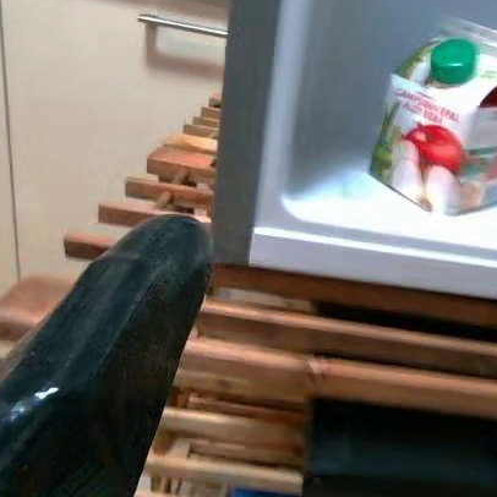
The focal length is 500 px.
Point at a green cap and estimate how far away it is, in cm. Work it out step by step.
Location: (454, 56)
Opposite edges: (431, 62), (476, 62)
Size in the image = 476 − 431 = 45 px
True size ≈ 2.6 cm
Distance = focal length × true size ÷ size in the image = 500 × 2.6 ÷ 45 = 28.9 cm
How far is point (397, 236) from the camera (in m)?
0.28
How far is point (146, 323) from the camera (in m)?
0.07
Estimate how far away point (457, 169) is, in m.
0.30
